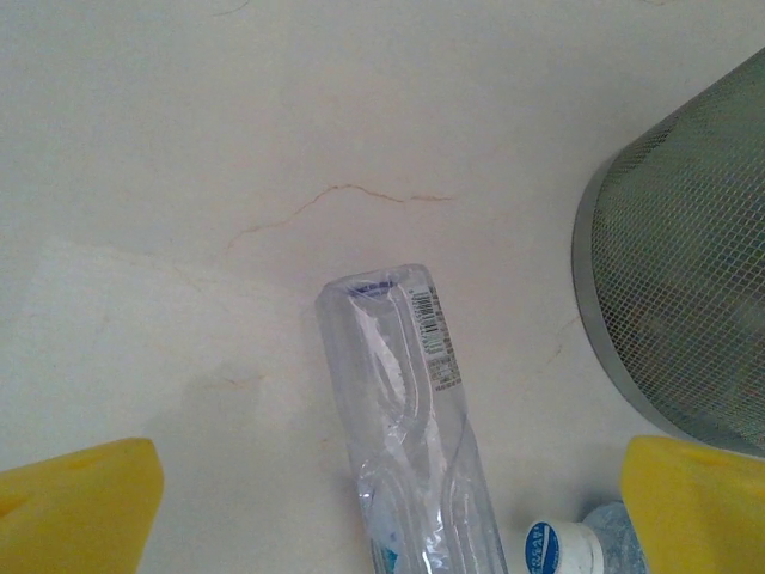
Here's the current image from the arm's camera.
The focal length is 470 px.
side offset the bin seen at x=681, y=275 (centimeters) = right 14
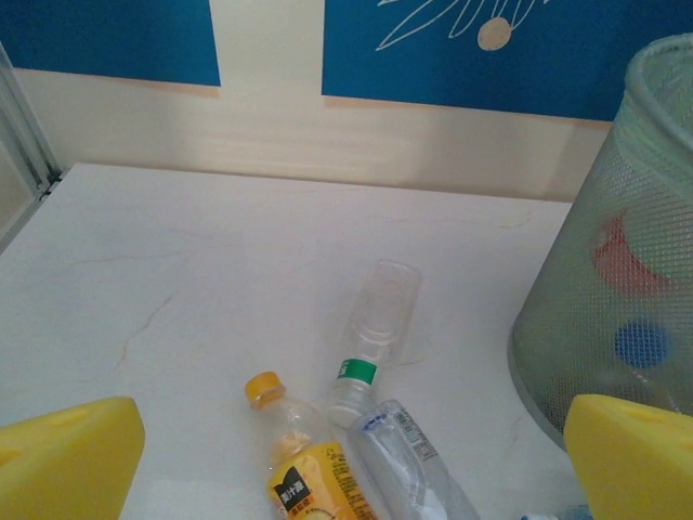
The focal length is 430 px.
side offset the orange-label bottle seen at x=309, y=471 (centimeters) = left 3
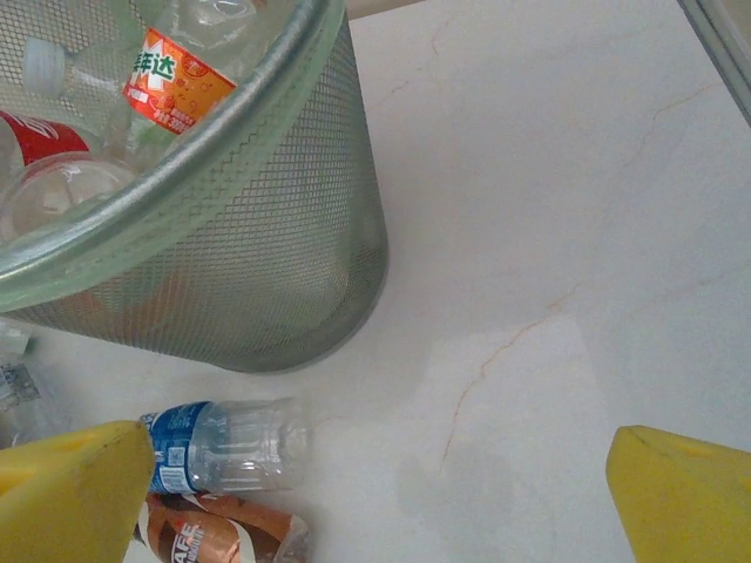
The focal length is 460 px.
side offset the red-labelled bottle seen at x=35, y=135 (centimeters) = left 18
